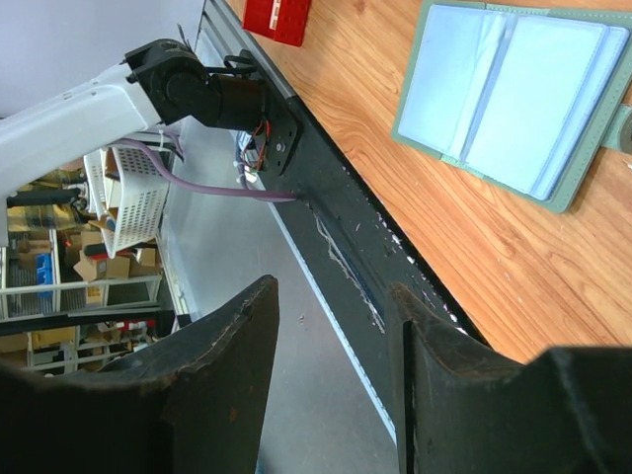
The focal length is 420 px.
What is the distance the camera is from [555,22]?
0.222m

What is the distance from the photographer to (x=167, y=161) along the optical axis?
940 mm

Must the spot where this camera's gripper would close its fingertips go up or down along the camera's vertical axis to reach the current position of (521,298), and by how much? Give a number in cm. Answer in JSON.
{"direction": "down", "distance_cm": 2.1}

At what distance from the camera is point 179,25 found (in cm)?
69.8

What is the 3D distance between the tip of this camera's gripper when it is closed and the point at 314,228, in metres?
0.299

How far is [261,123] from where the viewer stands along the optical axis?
0.516m

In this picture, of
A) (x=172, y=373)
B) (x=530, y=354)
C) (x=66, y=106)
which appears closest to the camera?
(x=172, y=373)

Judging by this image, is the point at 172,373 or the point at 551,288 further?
the point at 551,288

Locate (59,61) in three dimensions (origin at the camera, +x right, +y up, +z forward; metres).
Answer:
(-0.402, 0.276, 0.692)

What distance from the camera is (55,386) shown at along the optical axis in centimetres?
4.4

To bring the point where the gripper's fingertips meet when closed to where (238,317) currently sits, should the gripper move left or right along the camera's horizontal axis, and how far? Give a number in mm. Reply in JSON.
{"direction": "left", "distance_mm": 24}

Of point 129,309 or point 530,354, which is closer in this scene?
point 530,354

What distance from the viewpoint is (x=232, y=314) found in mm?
107

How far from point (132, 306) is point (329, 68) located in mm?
4216

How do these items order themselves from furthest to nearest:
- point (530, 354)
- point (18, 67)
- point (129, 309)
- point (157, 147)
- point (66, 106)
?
point (129, 309), point (157, 147), point (18, 67), point (66, 106), point (530, 354)

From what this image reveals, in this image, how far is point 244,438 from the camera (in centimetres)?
10.4

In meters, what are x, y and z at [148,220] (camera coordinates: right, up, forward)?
(-0.370, 0.036, 0.971)

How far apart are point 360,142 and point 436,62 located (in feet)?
0.356

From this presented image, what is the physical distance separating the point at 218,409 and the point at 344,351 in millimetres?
339

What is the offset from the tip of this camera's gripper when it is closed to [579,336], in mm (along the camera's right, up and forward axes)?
(142, -38, 76)

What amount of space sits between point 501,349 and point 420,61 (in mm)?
209

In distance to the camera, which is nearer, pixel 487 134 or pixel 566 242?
pixel 566 242

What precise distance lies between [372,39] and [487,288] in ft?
0.768

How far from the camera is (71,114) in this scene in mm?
425

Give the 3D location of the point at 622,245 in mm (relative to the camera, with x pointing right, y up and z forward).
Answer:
(158, -4, 205)

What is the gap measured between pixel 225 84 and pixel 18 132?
0.203 metres

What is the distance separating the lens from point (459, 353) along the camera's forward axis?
0.079 metres
